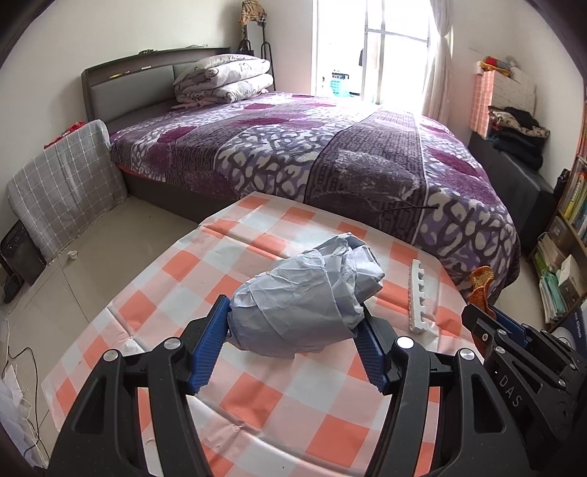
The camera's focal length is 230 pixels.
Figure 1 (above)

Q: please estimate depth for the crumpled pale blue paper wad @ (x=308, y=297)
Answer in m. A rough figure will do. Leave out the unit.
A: 0.09
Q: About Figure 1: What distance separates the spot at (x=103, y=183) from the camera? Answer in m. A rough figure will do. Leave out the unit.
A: 0.88
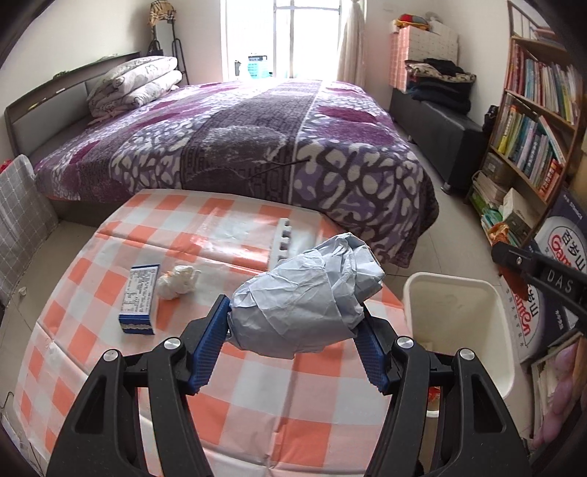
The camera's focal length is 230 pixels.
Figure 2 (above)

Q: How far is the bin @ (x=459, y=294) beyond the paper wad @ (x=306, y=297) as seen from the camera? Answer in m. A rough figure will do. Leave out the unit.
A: 0.23
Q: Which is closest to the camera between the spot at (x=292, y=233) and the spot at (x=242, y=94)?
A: spot at (x=292, y=233)
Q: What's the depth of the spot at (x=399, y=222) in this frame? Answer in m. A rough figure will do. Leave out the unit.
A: 0.40
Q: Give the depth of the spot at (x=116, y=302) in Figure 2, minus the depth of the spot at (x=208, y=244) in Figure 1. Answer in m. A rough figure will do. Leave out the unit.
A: -0.13
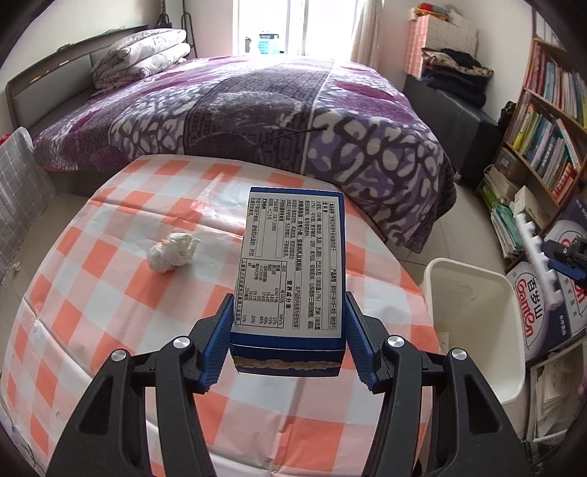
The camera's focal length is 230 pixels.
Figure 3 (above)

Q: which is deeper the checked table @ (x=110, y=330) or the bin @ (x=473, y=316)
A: bin
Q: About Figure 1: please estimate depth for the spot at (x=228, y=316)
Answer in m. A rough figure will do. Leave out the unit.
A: 0.10
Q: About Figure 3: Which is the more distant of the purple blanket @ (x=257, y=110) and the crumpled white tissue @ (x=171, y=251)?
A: purple blanket
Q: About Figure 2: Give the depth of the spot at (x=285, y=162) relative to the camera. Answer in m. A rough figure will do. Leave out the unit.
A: 0.42
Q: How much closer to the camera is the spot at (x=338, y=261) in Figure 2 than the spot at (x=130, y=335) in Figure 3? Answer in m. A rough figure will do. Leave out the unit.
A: 0.09
